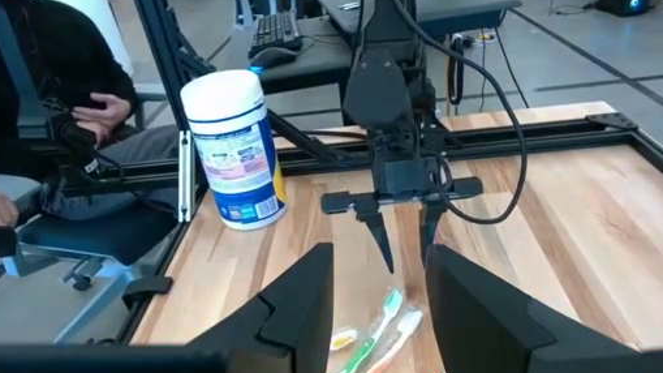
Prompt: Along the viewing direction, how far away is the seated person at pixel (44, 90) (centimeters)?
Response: 71.1 centimeters

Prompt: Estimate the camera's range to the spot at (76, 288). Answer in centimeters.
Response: 185.9 centimeters

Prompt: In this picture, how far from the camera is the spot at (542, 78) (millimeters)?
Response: 3374 millimeters

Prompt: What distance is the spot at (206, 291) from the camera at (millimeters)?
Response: 544 millimeters

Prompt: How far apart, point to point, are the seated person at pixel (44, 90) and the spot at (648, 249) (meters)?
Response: 0.918 meters

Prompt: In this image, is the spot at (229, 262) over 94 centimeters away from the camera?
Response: No

